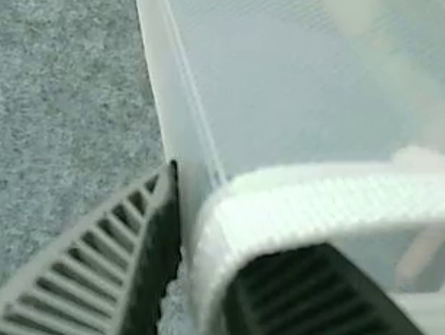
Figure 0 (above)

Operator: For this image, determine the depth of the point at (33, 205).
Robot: approximately 25.2 cm
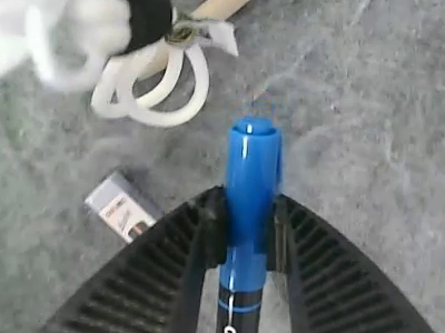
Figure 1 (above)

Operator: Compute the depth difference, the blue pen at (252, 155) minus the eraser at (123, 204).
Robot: approximately -10.5 cm
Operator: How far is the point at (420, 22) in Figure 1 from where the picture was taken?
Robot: approximately 20.5 cm
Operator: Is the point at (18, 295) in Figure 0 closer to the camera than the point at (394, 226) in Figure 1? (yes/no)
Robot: yes
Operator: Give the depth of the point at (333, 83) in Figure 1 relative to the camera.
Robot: approximately 21.7 cm
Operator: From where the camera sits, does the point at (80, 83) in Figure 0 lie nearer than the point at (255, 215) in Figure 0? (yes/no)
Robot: no
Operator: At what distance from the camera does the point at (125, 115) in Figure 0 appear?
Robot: approximately 25.5 cm
